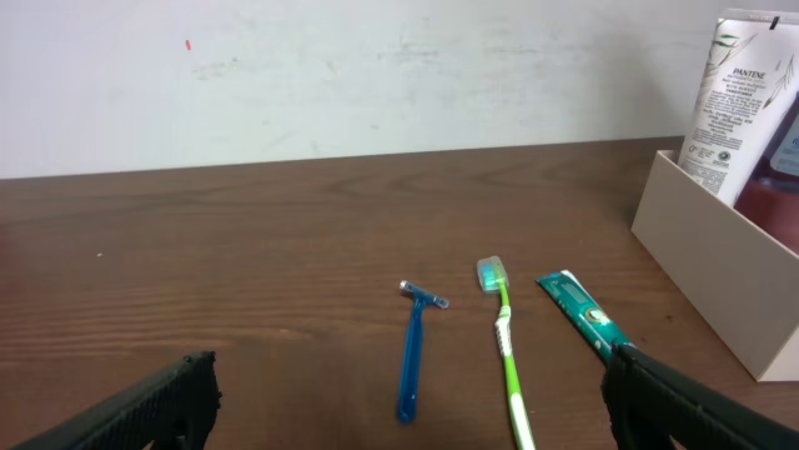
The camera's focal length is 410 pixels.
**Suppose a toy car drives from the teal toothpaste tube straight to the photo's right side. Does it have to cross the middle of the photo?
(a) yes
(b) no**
(b)

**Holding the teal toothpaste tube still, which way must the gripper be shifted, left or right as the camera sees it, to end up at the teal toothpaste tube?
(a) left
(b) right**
(b)

